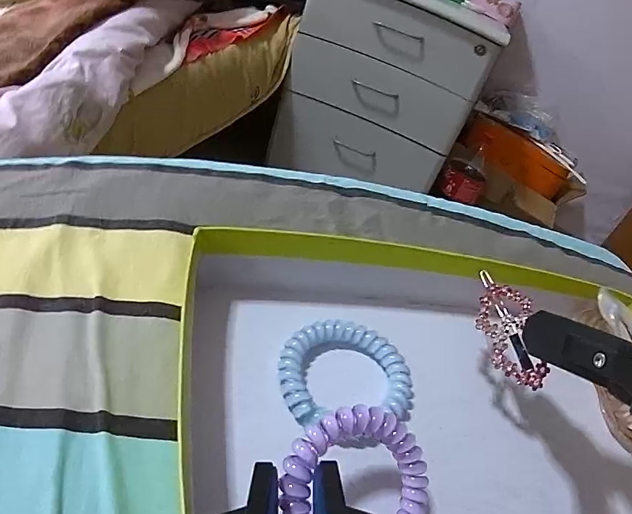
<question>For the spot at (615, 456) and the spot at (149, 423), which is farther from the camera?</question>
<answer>The spot at (615, 456)</answer>
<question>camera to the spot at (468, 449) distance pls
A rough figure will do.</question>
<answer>6 inches</answer>
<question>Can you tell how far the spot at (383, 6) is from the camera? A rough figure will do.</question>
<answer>30 inches</answer>
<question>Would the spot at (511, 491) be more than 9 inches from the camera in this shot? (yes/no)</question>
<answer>No</answer>
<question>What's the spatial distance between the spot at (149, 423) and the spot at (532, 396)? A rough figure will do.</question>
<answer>7 inches</answer>
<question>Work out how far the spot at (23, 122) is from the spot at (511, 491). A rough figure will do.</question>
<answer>19 inches</answer>
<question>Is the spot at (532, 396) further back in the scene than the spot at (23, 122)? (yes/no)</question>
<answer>No</answer>
